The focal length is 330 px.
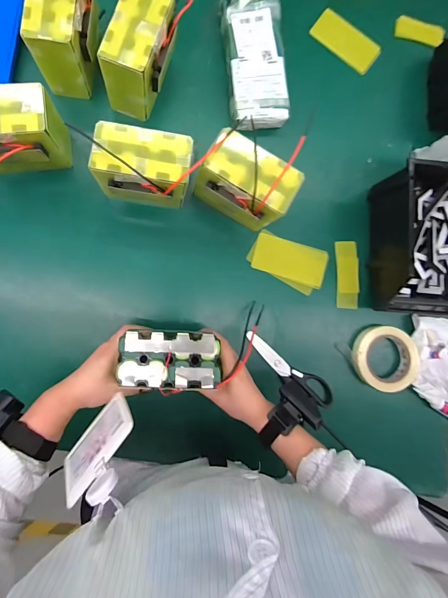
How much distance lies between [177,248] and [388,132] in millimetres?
484

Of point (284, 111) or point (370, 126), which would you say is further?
point (370, 126)

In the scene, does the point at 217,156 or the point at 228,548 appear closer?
the point at 228,548

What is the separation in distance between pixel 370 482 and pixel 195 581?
28.6 centimetres

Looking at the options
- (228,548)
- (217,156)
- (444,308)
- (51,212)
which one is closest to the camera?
(228,548)

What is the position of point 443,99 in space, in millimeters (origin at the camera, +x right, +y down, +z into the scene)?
(418, -392, 631)

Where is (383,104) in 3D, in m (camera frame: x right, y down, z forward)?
(0.319, -0.401, 0.653)

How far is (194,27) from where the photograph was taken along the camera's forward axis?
57.8cm

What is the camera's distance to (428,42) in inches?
25.29

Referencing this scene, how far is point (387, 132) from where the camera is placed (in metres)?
0.65

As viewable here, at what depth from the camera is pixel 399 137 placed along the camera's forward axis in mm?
659

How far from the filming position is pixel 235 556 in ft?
0.85

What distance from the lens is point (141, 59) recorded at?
0.42 m

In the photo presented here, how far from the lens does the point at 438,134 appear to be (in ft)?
2.15

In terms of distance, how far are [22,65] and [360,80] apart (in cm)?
66.3

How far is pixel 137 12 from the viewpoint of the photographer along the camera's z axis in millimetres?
420

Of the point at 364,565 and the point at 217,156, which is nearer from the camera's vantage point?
the point at 364,565

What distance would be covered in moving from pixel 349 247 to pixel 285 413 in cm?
33.0

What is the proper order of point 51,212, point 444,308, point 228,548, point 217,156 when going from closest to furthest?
1. point 228,548
2. point 217,156
3. point 51,212
4. point 444,308

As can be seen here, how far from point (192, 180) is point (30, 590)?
545 millimetres

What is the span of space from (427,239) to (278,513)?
542 millimetres

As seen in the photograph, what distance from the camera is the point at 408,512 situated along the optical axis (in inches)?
16.94

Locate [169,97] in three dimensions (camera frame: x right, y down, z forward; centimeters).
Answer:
(-10.8, -39.7, 58.1)
